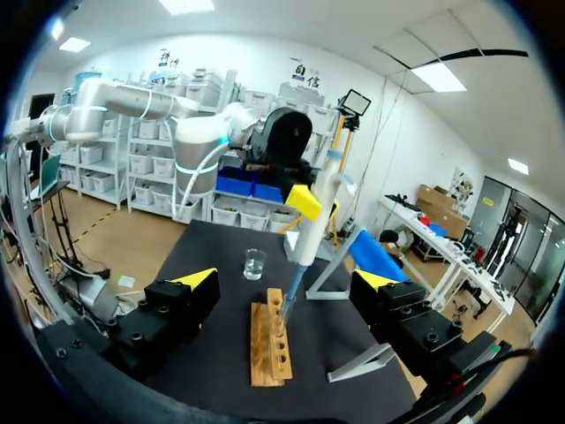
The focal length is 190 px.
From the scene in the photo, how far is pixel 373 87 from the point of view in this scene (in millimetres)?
2106

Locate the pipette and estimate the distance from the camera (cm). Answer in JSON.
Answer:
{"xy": [309, 240], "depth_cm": 22.3}

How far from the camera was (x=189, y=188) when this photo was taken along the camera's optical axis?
12.41 inches

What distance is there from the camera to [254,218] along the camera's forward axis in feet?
6.53

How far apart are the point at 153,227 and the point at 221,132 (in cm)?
205.4

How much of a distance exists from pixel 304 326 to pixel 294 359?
11.0cm

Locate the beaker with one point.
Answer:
(254, 263)

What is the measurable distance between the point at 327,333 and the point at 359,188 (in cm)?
250.8

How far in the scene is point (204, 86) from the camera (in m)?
1.47

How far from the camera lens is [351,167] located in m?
2.52

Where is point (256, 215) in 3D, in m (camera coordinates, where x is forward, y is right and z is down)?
(2.183, -0.353, 0.104)

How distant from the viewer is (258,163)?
24.5 cm

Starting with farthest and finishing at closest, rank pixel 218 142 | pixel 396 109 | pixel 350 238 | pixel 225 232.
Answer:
pixel 396 109, pixel 225 232, pixel 350 238, pixel 218 142

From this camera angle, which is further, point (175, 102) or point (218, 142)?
point (175, 102)

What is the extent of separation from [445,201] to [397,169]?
1.36m

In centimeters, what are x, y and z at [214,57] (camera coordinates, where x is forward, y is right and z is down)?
(175.3, -96.3, -197.4)

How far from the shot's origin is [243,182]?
1.84m

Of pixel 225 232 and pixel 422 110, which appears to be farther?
pixel 422 110

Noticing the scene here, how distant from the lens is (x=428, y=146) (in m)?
2.53
